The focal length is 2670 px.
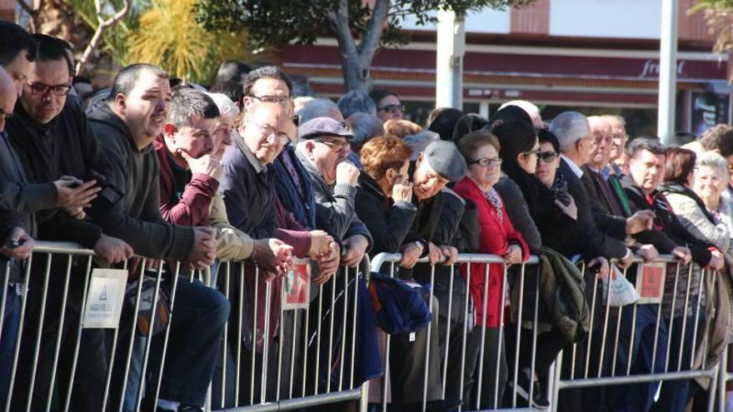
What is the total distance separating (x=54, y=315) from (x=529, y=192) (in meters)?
6.49

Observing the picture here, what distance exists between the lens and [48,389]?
1033 cm

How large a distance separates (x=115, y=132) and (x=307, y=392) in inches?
107

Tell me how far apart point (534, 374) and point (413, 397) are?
2.10m

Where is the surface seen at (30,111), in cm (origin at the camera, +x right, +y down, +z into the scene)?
(-128, -36, 1019)

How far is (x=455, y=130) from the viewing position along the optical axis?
1709 cm

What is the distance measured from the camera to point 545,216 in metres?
16.7

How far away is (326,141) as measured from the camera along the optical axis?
553 inches

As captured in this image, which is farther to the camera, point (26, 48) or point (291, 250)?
point (291, 250)

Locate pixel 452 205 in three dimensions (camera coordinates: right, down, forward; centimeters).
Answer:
(48, 0, 1491)

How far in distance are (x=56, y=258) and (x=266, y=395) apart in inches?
105

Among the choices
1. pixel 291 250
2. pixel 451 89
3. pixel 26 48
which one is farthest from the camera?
pixel 451 89

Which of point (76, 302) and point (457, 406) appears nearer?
point (76, 302)

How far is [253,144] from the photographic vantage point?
41.6 feet

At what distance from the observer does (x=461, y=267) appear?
15.1 meters

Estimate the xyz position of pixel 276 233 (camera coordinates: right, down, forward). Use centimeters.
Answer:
(-43, 13, 1271)

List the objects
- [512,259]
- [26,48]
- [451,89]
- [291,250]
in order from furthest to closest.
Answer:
1. [451,89]
2. [512,259]
3. [291,250]
4. [26,48]

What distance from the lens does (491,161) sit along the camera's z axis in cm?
1542

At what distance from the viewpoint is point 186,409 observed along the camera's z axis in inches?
445

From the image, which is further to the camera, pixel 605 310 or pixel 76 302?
pixel 605 310

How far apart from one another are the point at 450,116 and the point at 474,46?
1187 inches

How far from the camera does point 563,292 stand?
15874mm

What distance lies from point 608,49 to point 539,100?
74.0 inches
